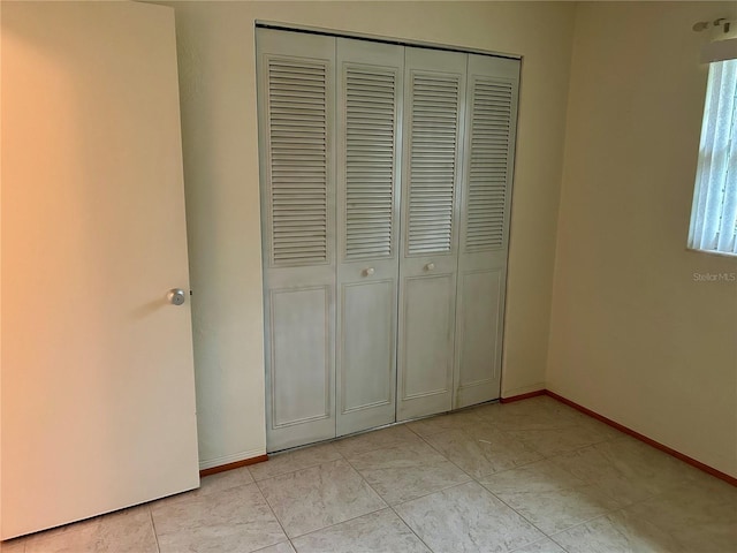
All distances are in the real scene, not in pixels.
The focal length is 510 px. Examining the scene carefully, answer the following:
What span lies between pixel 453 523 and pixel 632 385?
4.60 ft

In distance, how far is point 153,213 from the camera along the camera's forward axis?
1955mm

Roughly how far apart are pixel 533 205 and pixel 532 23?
3.33 feet

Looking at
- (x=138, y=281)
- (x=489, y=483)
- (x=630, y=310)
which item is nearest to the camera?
(x=138, y=281)

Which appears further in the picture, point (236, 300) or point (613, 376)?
point (613, 376)

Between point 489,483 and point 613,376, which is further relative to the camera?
point 613,376

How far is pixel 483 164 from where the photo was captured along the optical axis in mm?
2861

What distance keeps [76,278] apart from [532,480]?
2141mm

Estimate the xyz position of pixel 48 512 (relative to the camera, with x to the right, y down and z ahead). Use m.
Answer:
(-1.24, 0.91, 1.97)

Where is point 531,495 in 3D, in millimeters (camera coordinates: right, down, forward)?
(730, 983, 2271)

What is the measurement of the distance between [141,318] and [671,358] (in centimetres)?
254

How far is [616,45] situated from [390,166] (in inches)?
55.7

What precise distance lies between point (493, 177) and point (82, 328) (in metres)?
2.19

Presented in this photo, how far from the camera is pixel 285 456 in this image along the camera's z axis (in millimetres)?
2551

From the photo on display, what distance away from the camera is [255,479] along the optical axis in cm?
235

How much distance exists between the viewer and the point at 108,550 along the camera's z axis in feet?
6.23

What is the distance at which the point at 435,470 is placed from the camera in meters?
2.46

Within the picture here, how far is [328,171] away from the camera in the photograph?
2.43 meters

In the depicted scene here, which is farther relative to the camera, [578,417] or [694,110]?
[578,417]

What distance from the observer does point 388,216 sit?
263 centimetres

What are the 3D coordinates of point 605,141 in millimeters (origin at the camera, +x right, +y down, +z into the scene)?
(1329, -760, 2848)

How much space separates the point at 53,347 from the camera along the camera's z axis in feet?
6.14

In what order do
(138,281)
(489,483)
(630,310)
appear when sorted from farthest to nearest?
1. (630,310)
2. (489,483)
3. (138,281)
